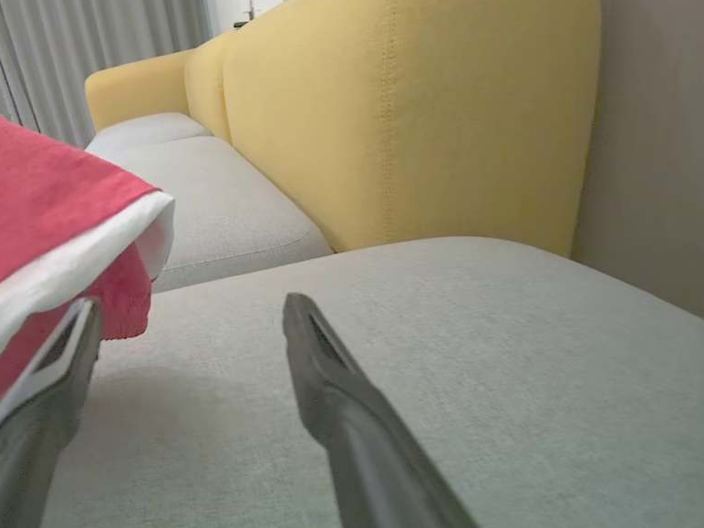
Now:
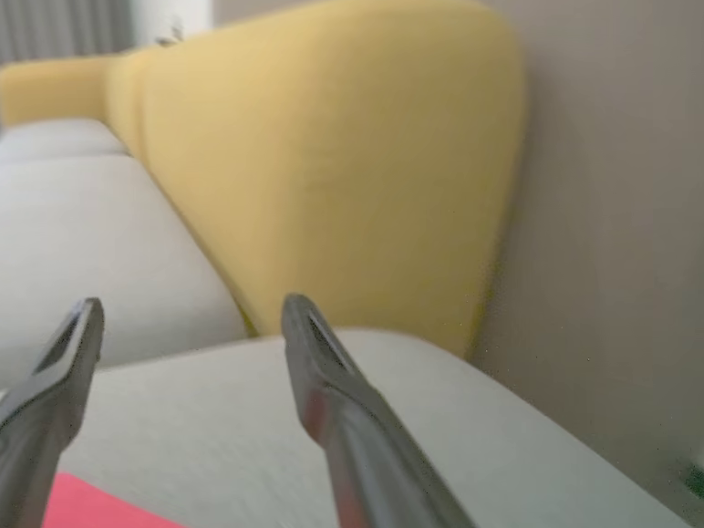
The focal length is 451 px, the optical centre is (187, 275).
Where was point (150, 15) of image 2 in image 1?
[223, 7]
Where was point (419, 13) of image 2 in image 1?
out of view
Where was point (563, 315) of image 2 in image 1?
[660, 217]
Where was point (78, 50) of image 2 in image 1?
[158, 53]
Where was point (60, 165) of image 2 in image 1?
[152, 149]
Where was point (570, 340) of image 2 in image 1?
[670, 241]
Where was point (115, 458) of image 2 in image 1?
[230, 314]
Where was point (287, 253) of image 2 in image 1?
[370, 181]
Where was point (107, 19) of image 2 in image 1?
[183, 22]
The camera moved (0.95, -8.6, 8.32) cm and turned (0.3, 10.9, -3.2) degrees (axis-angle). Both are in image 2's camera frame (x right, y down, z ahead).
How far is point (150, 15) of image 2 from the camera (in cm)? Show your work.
In image 1: (223, 7)
Lens distortion: small
Without the rotation = (223, 7) rotated by (-0.3, -10.9, 3.2) degrees = (152, 10)
Disparity in y = 10 − 15 = -5 px, too small to triangulate
Depth by eye ≈ 251.0 cm
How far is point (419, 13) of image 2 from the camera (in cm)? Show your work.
In image 1: out of view, so can't triangulate
Depth by eye ≈ 45.8 cm
